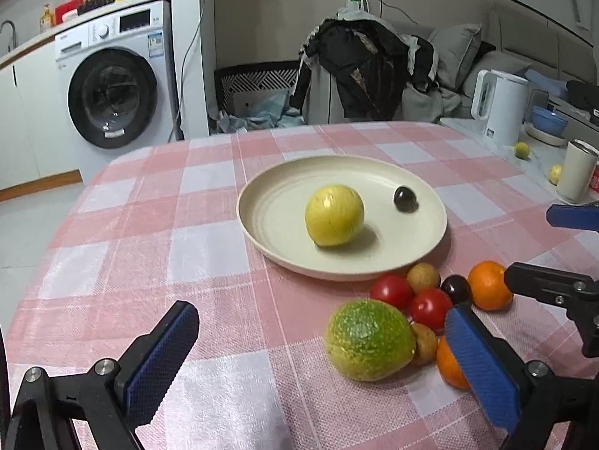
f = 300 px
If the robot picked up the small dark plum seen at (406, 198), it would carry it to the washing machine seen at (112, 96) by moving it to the left in the frame.
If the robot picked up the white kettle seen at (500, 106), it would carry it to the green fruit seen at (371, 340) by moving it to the left in the frame.
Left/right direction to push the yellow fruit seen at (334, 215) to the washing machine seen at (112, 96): left.
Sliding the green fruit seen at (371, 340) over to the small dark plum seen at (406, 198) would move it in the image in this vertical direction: up.
